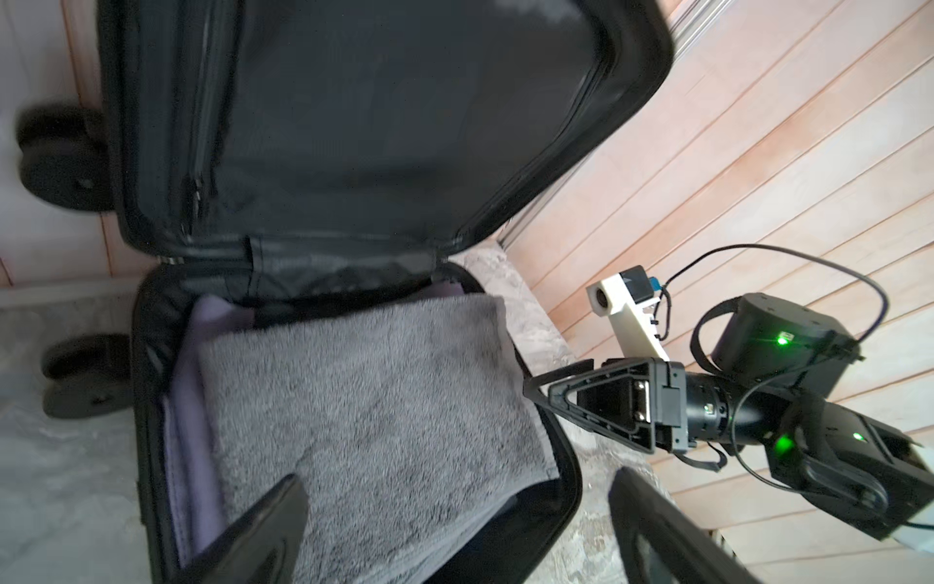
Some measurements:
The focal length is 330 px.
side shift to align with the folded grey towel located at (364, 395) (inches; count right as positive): -3.0
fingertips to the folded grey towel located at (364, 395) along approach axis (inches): 6.1
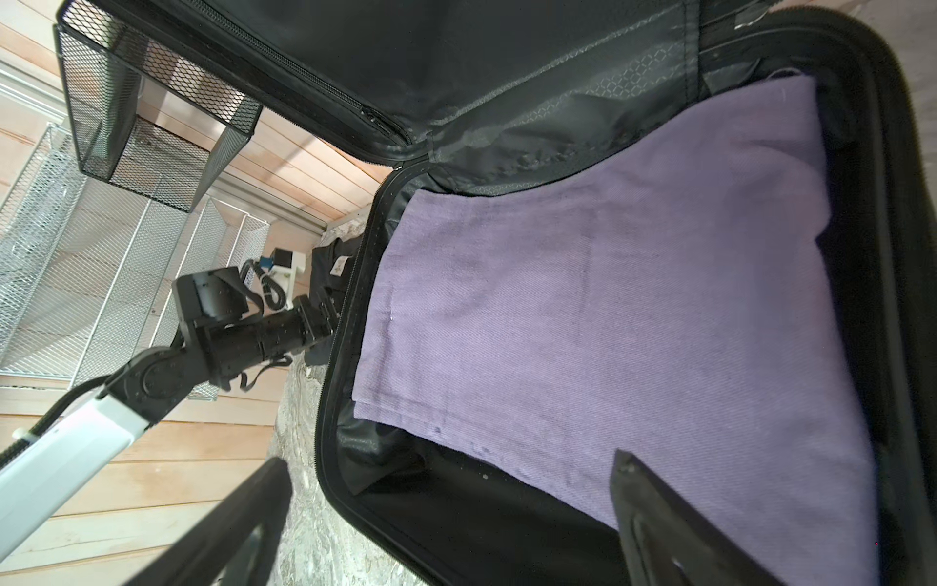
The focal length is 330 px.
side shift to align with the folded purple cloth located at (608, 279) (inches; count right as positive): +4.6
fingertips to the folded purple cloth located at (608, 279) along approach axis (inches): 5.7
